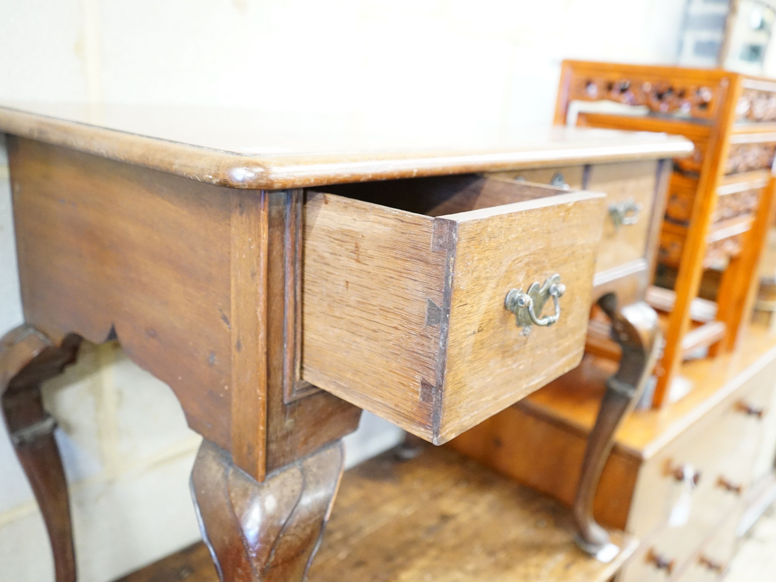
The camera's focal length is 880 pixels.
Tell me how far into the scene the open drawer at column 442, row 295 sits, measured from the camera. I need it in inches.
33.3
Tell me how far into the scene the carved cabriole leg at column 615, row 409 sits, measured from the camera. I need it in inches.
54.3
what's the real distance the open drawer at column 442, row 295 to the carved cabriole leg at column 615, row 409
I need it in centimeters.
63.7
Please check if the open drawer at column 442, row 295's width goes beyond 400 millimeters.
no
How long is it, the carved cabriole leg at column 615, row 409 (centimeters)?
39.7
